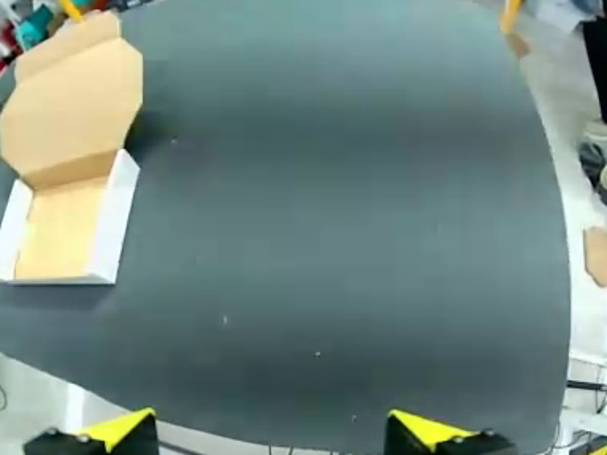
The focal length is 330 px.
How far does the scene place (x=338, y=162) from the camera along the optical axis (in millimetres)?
333

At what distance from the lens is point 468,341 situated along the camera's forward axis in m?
0.258

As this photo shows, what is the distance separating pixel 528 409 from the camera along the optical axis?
226mm

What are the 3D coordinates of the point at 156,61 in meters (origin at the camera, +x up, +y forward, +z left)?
(0.274, 0.441, 0.218)

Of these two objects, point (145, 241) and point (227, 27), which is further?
point (227, 27)

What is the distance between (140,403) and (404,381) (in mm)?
247

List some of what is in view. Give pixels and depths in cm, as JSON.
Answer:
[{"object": "box", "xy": [68, 151], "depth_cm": 32.2}]

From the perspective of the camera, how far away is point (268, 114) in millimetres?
366

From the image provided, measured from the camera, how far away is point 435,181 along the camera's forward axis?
31.9 centimetres

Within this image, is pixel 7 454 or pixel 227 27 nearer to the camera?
pixel 227 27

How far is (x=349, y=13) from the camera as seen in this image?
445 mm

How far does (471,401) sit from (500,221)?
0.177 metres

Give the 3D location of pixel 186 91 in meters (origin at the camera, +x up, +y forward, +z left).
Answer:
(0.188, 0.400, 0.149)

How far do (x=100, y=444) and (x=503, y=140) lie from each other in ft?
1.422

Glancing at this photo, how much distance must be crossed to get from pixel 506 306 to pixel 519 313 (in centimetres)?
1.6

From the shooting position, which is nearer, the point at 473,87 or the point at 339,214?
the point at 339,214

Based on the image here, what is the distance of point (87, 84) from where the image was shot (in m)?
0.304

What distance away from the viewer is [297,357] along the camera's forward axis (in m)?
0.264
